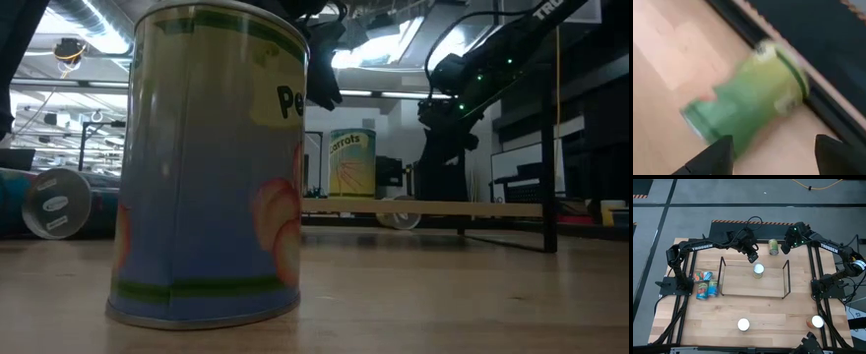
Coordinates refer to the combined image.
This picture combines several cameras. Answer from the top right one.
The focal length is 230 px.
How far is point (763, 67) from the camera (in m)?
0.185
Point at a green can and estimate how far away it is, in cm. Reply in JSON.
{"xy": [746, 98], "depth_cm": 17.7}
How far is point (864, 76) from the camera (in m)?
0.254
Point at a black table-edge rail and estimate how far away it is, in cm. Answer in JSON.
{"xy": [842, 126], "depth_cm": 21.4}
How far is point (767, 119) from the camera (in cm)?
19.0
